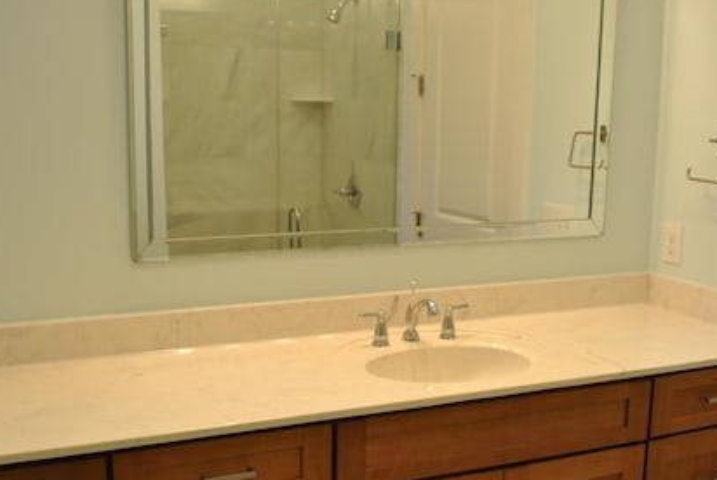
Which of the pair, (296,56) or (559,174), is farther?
(559,174)

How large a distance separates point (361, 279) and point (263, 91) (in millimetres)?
548

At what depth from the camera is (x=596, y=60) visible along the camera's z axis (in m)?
2.33

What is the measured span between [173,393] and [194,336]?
32cm

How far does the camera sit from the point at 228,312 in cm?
197

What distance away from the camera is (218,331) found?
1.96 metres

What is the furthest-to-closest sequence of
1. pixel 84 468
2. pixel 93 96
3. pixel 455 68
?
pixel 455 68, pixel 93 96, pixel 84 468

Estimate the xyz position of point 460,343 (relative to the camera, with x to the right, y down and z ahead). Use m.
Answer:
(0.25, 0.26, 2.06)

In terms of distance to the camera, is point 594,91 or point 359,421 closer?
point 359,421

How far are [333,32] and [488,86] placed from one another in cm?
50

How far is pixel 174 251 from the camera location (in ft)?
6.26

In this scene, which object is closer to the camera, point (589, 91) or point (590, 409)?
point (590, 409)

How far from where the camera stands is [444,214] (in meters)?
2.22

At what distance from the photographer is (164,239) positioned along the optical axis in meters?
1.89

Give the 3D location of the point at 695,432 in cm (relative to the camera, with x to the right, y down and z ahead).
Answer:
(80, 46, 197)

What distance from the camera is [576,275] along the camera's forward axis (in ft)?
7.88

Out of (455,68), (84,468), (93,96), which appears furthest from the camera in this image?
(455,68)

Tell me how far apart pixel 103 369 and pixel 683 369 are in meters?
1.32

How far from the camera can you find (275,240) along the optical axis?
2.01 metres

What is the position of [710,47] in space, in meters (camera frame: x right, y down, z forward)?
(0.94, -0.51, 2.24)

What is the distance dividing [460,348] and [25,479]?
107 cm

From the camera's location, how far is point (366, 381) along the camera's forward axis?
1.74 meters

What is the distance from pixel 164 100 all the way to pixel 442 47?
749 mm
